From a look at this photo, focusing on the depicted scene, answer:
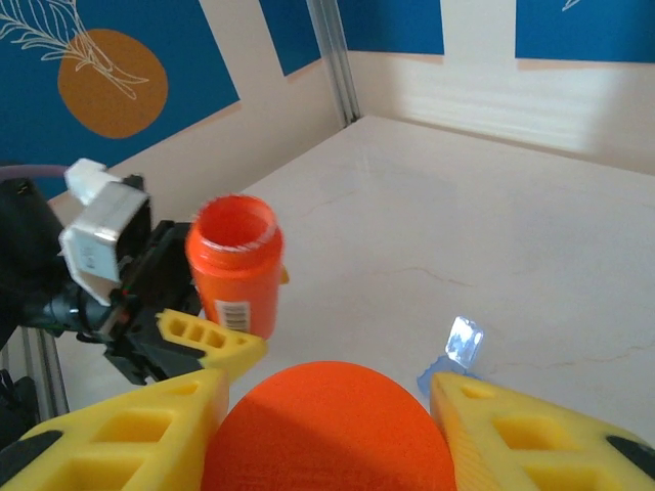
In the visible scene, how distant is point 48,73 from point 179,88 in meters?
0.191

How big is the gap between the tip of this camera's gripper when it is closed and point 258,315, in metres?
0.150

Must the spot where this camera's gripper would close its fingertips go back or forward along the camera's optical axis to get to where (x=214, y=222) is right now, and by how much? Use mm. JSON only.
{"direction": "forward", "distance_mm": 118}

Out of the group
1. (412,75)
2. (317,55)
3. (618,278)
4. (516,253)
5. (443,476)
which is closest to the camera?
(443,476)

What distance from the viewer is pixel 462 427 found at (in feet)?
0.235

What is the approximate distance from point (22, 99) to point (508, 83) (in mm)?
709

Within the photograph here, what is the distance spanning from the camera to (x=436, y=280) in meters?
0.462

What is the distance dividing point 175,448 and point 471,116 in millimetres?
721

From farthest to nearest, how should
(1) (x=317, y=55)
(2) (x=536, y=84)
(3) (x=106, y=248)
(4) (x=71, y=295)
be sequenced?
(1) (x=317, y=55) → (2) (x=536, y=84) → (4) (x=71, y=295) → (3) (x=106, y=248)

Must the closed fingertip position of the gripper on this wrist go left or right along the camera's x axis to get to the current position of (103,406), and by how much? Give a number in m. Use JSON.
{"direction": "left", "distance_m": 0.041}

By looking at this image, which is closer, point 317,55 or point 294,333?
point 294,333

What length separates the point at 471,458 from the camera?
6.8cm

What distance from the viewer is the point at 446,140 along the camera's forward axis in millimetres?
696

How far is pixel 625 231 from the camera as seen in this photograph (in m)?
0.440

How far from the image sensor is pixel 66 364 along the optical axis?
52.1cm

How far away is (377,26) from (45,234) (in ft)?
2.216

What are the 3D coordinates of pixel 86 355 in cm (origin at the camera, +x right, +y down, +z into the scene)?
(-31.4, 14.5, 52.4)

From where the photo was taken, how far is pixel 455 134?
0.702m

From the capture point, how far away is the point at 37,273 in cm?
27.2

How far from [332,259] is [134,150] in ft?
1.349

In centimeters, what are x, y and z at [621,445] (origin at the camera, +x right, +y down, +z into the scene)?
(4.5, 3.1, 6.1)

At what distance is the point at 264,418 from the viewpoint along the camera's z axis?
0.079 metres

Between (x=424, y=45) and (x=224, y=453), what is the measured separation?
0.737 metres

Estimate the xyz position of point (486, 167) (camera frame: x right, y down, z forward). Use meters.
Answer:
(0.243, -0.118, 0.605)

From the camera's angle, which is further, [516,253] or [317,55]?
[317,55]

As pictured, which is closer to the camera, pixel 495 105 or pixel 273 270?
pixel 273 270

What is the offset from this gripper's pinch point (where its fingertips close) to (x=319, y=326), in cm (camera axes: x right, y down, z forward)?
(-0.8, 5.9, 36.3)
